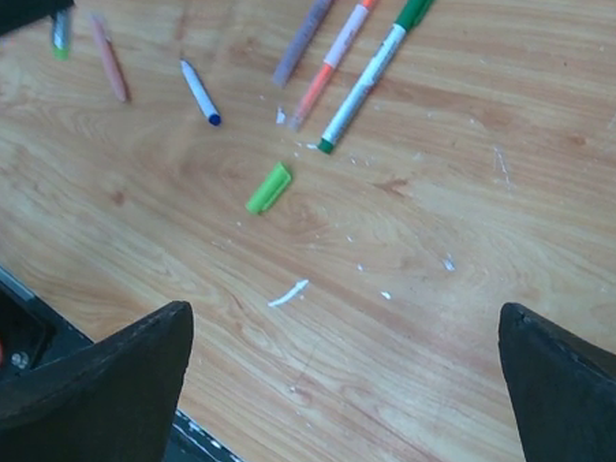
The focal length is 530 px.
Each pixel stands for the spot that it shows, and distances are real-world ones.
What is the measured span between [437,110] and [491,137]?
0.04m

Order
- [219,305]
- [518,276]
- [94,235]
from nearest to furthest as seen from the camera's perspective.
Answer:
[518,276] < [219,305] < [94,235]

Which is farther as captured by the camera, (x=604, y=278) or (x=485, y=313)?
(x=485, y=313)

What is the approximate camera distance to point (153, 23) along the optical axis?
0.53m

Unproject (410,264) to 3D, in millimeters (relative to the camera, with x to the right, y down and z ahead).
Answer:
(63, 20, 320)

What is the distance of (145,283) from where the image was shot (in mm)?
437

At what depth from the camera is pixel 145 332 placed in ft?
0.40

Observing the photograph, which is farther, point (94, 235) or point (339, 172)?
point (94, 235)

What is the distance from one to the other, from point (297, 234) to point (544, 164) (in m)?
0.17

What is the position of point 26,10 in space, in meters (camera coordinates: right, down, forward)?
(-0.153, -0.120, 0.302)

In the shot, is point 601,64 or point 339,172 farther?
point 339,172

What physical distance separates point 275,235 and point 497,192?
0.16 m

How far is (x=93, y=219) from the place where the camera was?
494 millimetres

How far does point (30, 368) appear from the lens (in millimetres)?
472

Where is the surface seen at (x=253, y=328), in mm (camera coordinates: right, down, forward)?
(-37, 67, 368)

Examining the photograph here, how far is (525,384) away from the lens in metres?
0.12

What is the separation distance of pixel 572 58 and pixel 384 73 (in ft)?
0.40

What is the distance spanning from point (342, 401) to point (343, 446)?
1.02 inches

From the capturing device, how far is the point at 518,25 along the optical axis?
32.3 cm

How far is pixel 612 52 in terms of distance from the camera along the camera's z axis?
0.946 ft

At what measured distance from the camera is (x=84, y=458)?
9.3cm

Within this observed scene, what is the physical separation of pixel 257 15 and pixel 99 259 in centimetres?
24.8

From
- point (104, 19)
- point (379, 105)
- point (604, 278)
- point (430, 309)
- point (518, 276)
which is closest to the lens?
point (604, 278)
